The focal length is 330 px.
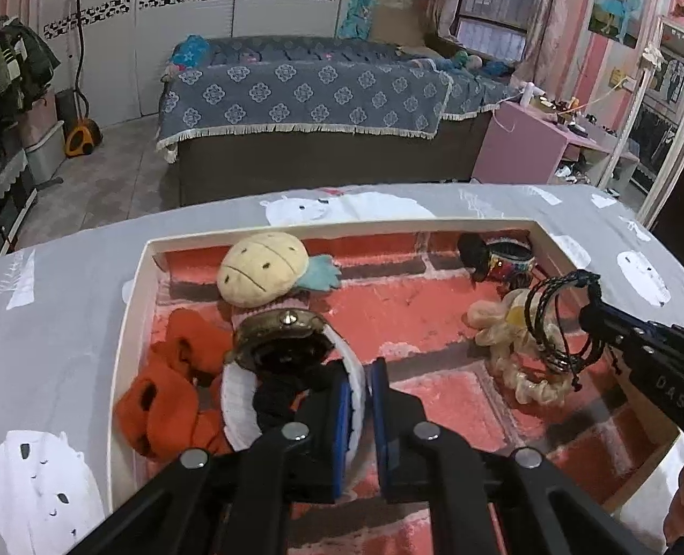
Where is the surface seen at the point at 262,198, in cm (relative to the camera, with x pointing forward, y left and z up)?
(29.8, 7.5, 7.4)

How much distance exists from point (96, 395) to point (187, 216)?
0.576 ft

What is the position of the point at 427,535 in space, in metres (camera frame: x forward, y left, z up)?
(0.120, -0.040, -0.125)

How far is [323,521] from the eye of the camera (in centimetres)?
12.4

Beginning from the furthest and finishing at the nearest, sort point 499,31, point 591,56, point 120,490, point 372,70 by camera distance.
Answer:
point 499,31 → point 591,56 → point 372,70 → point 120,490

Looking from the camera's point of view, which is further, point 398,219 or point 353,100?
point 353,100

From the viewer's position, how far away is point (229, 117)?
111.7 cm

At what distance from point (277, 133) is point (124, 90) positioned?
2.29m

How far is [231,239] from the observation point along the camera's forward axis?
0.22 meters

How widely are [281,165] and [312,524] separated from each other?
4.676ft

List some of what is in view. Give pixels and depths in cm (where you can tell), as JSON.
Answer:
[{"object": "black braided band", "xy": [277, 396]}, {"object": "shallow white-walled tray", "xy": [135, 305], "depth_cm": 16.8}, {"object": "gold-cased wristwatch", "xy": [282, 342], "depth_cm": 10.8}, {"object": "blue patterned spread", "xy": [304, 96], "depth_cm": 118.6}]

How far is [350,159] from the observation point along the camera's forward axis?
149.7 cm

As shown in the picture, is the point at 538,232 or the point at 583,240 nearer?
the point at 538,232

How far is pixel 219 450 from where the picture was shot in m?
0.11

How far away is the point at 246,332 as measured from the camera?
0.11 meters

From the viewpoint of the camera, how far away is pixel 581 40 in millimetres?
1395

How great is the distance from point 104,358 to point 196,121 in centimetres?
117.7

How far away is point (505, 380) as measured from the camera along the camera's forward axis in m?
0.18
